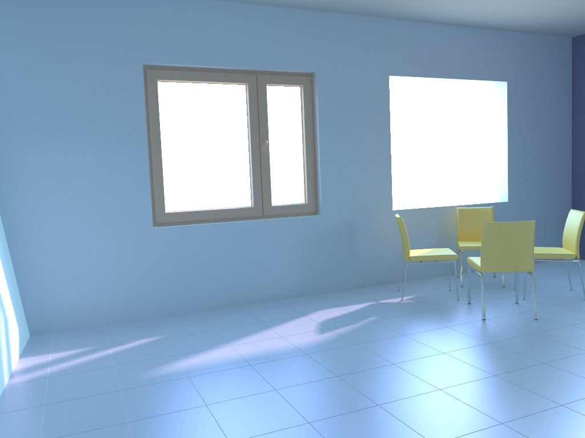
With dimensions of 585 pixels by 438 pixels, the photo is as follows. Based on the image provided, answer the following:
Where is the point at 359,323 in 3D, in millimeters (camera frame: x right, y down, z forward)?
(477, 747, 3631)

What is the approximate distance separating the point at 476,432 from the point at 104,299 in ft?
9.27

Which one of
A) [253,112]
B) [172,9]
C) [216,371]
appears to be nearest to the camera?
[216,371]

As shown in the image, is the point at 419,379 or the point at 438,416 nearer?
the point at 438,416

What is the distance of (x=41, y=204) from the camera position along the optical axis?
143 inches

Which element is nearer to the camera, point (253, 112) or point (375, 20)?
point (253, 112)

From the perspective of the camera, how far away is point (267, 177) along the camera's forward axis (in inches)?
172

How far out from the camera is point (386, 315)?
379cm

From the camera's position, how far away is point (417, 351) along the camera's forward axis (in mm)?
3010

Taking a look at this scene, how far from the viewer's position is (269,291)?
4377 millimetres

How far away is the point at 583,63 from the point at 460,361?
14.3 feet

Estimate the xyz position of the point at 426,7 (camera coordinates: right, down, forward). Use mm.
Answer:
(1175, -1856, 4444)

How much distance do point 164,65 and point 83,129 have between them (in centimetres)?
80

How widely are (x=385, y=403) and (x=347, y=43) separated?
3.28 m

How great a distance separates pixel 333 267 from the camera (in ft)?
15.1

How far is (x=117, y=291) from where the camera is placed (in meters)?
3.87

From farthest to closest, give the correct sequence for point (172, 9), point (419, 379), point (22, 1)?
point (172, 9), point (22, 1), point (419, 379)

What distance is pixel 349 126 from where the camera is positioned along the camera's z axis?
15.1 ft

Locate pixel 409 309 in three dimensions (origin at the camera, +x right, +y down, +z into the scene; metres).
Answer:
(0.91, 0.70, 3.94)

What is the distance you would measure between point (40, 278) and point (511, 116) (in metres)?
4.73

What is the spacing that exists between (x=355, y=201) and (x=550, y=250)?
168 cm

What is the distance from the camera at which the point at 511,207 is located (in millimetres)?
5449

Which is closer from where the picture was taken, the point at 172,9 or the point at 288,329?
the point at 288,329
